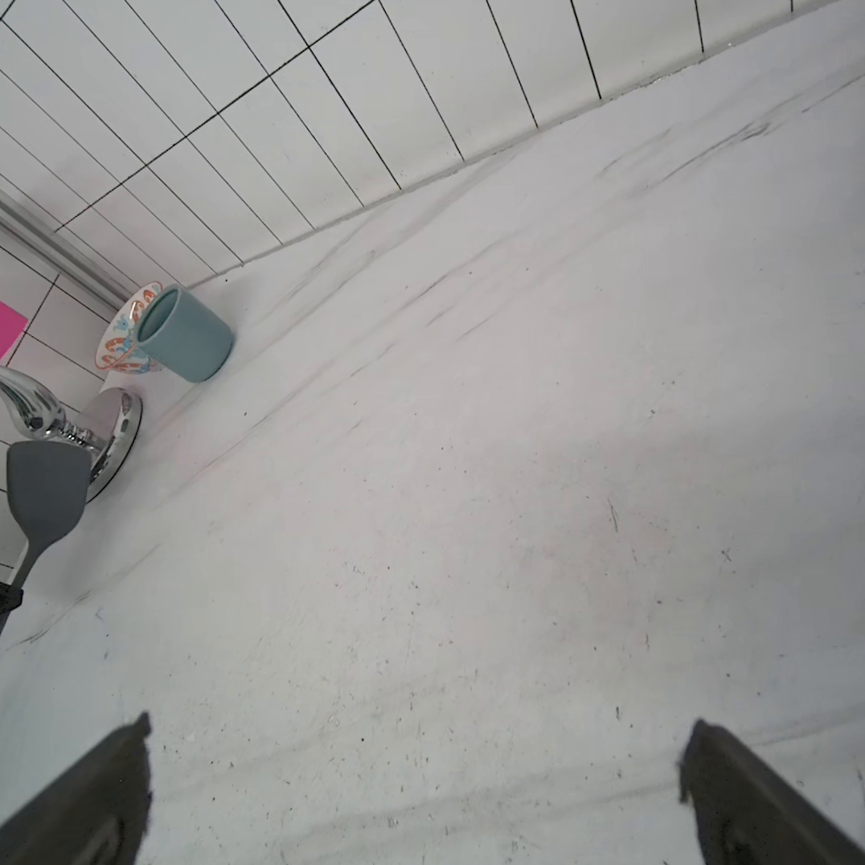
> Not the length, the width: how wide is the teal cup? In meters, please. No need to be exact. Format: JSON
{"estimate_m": 0.10}
